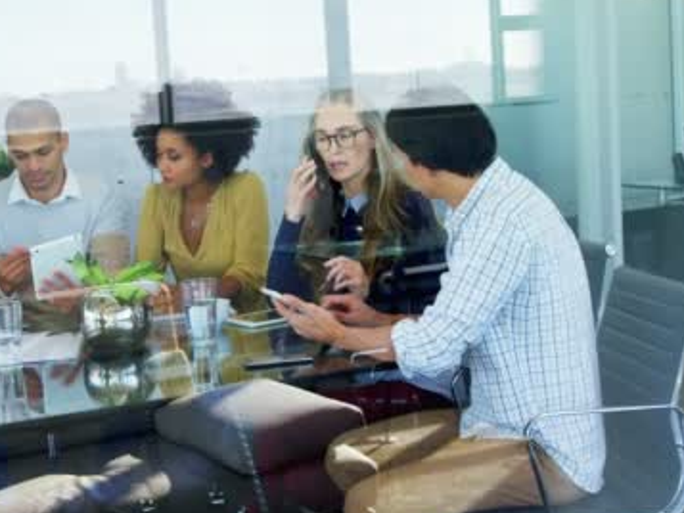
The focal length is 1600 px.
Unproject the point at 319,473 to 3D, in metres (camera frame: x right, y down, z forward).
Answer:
(-0.06, 0.60, 4.41)

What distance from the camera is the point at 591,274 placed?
4147 millimetres

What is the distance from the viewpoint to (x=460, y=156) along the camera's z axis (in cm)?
377

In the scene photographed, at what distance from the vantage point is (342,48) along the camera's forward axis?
5173mm

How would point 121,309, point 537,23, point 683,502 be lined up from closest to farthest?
point 683,502 → point 121,309 → point 537,23

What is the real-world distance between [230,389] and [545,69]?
216 cm

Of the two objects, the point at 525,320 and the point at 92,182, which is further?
the point at 92,182

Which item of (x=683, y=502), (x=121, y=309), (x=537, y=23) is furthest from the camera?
(x=537, y=23)

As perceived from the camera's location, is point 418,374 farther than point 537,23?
No

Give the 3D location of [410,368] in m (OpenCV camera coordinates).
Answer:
(0.15, 0.25, 3.55)

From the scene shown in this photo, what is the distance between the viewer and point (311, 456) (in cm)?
451

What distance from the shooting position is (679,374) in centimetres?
340

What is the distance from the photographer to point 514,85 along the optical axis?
18.3 ft

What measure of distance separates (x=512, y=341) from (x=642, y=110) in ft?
8.92

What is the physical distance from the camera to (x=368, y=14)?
17.1 feet

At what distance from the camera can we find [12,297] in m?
4.62

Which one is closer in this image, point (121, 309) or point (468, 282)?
point (468, 282)

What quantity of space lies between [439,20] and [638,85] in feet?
3.55

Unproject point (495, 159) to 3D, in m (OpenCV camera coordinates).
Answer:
(0.36, -0.22, 3.73)

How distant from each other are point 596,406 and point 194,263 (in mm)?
1610

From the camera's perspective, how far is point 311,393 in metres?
4.30

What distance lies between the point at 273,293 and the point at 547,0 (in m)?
1.65

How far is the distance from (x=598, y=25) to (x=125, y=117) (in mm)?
1979
